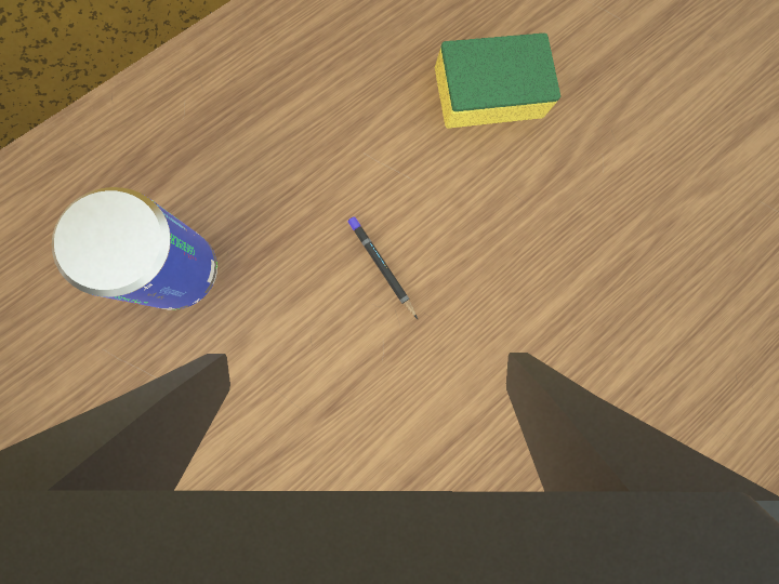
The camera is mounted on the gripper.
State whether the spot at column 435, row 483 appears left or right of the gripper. right
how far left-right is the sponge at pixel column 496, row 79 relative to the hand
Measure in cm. right 10.3
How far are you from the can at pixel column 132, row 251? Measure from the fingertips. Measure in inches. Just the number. 8.4
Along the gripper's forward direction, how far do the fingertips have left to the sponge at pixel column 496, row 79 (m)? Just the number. 0.306
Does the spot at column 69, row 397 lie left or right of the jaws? left
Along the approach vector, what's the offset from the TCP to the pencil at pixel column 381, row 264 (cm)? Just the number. 25.4
